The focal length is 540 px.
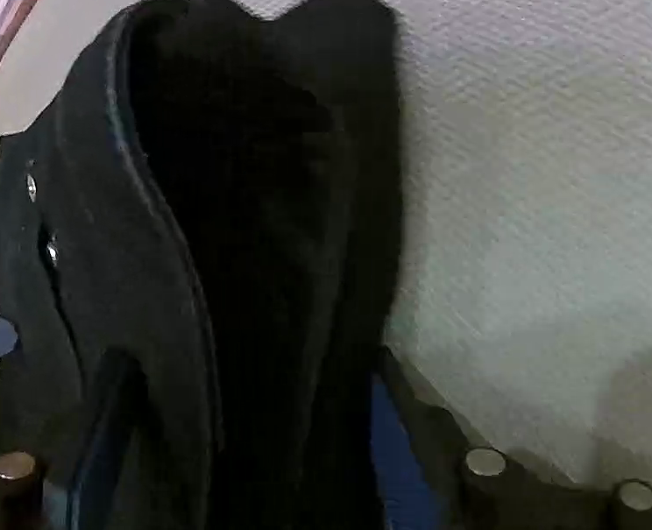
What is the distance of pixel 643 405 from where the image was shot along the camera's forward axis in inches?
3.24

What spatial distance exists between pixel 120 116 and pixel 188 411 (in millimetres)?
55

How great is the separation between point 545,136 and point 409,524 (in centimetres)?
7.9

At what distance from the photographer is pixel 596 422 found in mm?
88

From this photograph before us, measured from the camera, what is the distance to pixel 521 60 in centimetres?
11.0

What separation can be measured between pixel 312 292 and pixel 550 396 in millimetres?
52

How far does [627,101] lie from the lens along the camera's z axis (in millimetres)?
92

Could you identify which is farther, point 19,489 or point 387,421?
point 387,421

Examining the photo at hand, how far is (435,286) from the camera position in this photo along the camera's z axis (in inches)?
4.62

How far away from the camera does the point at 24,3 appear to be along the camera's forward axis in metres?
0.49

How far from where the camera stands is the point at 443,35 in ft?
0.41

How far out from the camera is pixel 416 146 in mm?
127

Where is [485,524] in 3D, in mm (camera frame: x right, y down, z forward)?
(25, 38, 71)

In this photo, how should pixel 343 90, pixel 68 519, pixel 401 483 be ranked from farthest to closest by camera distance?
pixel 343 90, pixel 401 483, pixel 68 519

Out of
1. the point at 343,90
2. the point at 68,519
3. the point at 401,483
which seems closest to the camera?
the point at 68,519

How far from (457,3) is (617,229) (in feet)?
0.23

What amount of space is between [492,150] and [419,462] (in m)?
0.07

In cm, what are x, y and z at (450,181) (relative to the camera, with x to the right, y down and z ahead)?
(2.8, -1.8, 11.9)

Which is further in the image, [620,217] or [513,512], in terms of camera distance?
[620,217]

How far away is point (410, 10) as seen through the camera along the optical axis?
0.443 feet

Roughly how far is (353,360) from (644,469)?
0.06 m

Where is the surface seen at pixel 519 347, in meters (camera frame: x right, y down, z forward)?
(0.038, 0.016, 0.102)

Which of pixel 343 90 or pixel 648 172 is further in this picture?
pixel 343 90
